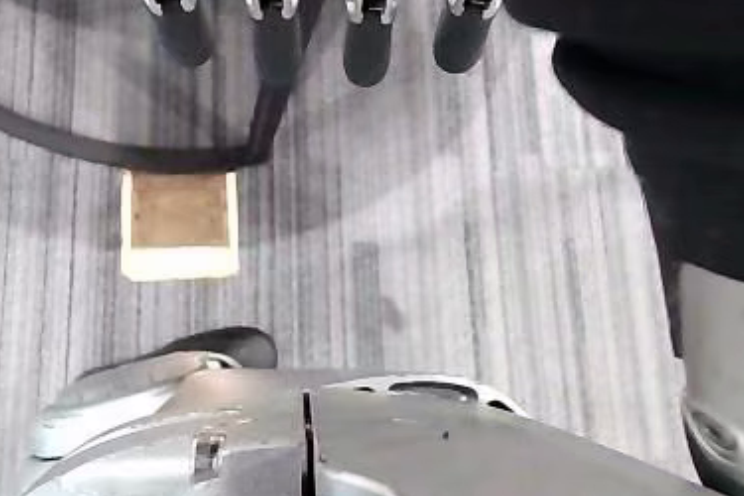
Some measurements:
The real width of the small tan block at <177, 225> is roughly 11.1 cm.
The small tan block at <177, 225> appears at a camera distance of 58.5 cm.
